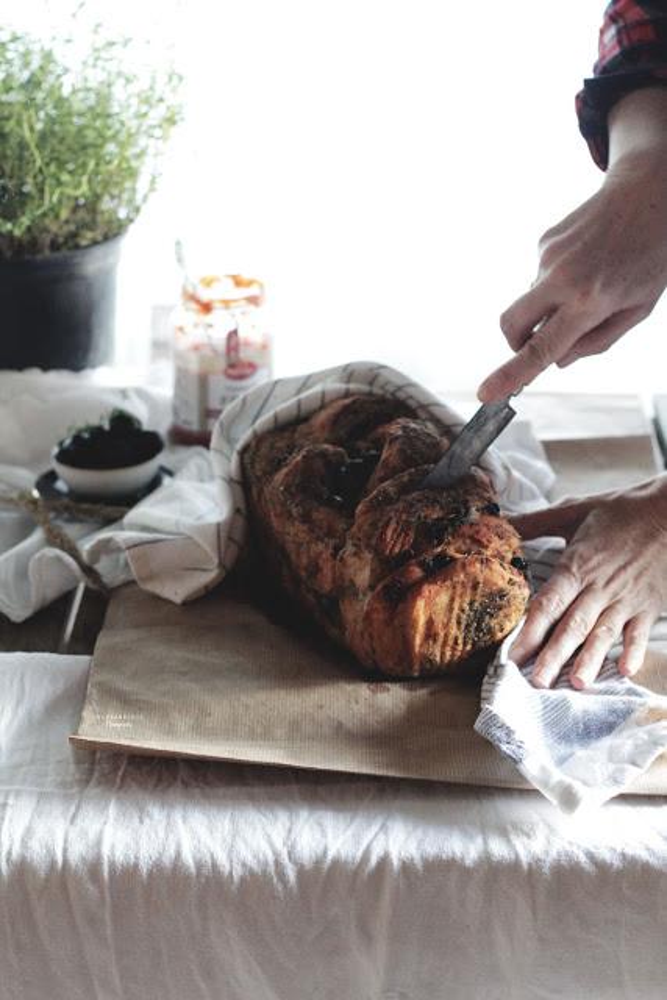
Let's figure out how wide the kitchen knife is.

0.02 m

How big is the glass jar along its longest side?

0.14 m

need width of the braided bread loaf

0.14 m

